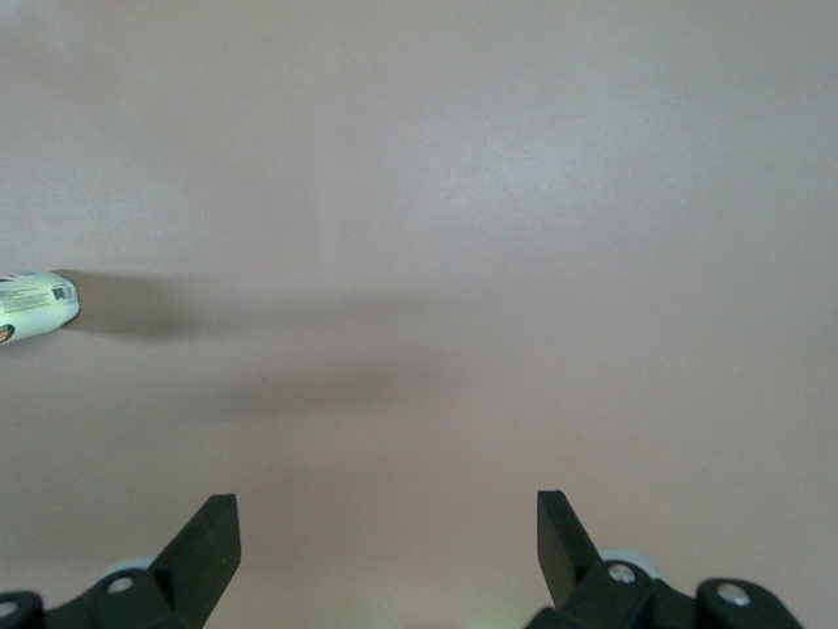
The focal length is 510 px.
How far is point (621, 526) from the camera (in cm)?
65.7
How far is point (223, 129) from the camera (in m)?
0.58
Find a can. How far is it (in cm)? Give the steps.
Pixel: (38, 305)
Edge pixels: (31, 273), (41, 334)
Size in pixels = sqrt((41 - 31)**2 + (334 - 273)**2) = 62 px
Real size ~ 7.0 cm
Depth = focal length * real size / size in pixels = 510 * 7.0 / 62 = 57.6 cm
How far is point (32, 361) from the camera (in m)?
0.64
